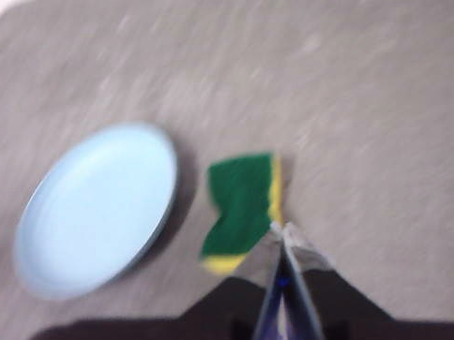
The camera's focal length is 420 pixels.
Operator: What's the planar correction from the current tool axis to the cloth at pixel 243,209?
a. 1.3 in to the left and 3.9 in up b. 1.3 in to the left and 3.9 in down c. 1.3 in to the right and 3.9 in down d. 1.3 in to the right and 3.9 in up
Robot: b.
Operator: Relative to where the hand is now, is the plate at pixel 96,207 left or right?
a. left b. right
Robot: a.
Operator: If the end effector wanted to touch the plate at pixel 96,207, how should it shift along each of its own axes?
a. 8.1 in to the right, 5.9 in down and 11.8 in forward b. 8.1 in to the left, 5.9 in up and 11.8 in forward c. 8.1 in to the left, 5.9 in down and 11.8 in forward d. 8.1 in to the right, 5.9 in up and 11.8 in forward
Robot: c.
